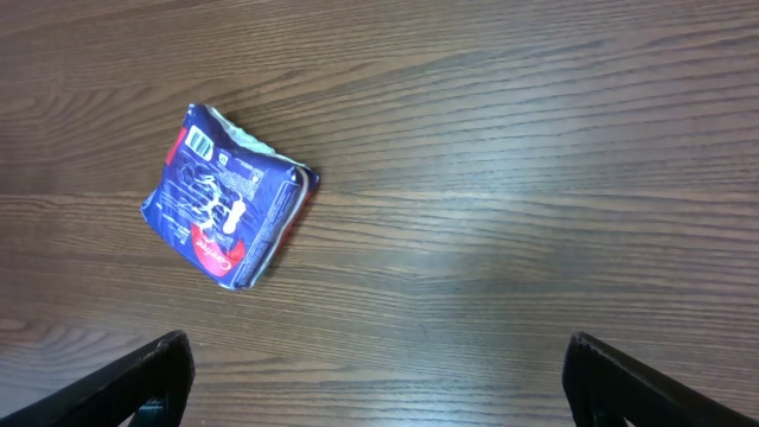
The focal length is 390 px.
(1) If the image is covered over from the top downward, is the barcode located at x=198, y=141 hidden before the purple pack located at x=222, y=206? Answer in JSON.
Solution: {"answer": "yes"}
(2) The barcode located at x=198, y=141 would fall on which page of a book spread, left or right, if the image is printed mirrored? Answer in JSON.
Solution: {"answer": "right"}
